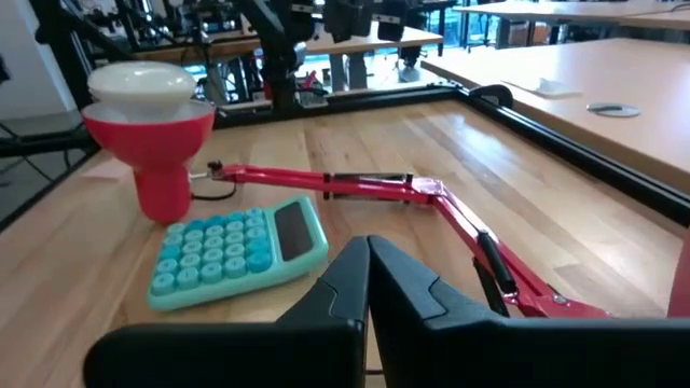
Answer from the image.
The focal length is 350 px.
Which is farther out, the white dome @ <140, 80> or pixel <528, 56>? Answer in a sentence.
Answer:
It's pixel <528, 56>.
what is distance of pixel <491, 258> to the camera
Tell me briefly.
Answer:
Roughly 22.1 cm.
Estimate depth: pixel <369, 364>. Tell me briefly.
Answer:
22.5 cm, roughly.
Give the depth of pixel <537, 248> relative to the camera. Tell me briefly.
Answer:
30.7 cm from the camera.
am i right that pixel <406, 294> is further from camera than pixel <583, 87>
Return a boolean.
Answer:
False
What's the camera's distance to pixel <127, 155>? Answer in a sentence.
Answer:
I'd estimate 32.4 cm.
What's the length of the vector from the white dome @ <140, 80> to pixel <369, 364>? Tell me briefly.
Answer:
approx 30.9 cm
